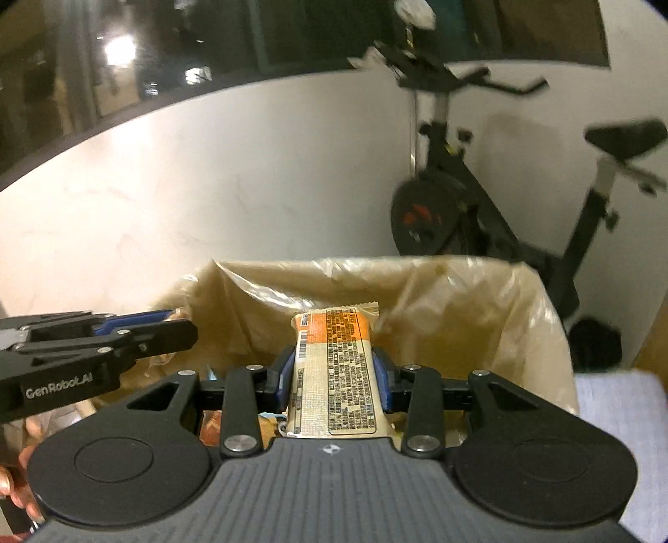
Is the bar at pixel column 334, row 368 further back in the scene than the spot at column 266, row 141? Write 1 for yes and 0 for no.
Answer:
0
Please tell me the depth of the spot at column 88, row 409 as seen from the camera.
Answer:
0.143m
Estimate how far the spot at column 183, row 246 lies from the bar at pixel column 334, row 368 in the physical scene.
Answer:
1.087m
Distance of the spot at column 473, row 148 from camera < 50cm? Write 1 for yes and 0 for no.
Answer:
0
